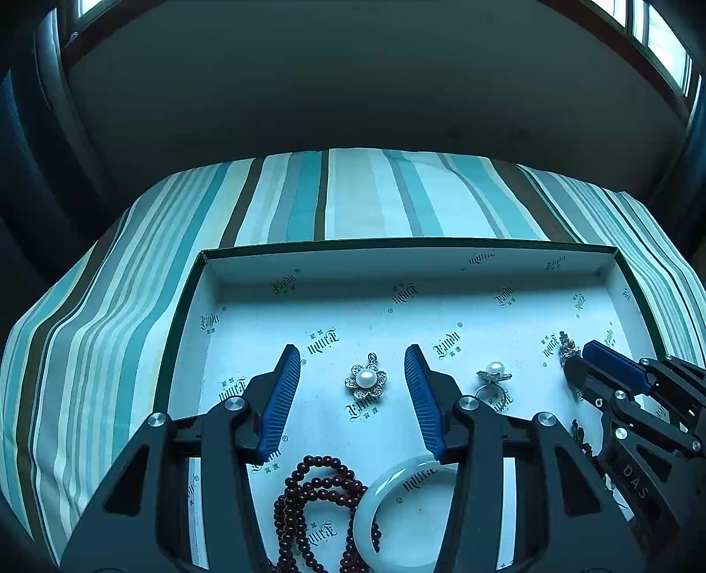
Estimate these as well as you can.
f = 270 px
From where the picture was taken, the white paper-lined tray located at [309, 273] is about 165mm away.
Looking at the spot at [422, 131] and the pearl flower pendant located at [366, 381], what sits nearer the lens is the pearl flower pendant located at [366, 381].
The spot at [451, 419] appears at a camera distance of 71mm.
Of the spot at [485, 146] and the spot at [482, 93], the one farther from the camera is the spot at [485, 146].
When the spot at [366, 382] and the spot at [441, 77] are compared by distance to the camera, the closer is the spot at [366, 382].
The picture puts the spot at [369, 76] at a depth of 401mm.
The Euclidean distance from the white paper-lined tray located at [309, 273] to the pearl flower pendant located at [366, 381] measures 73mm.
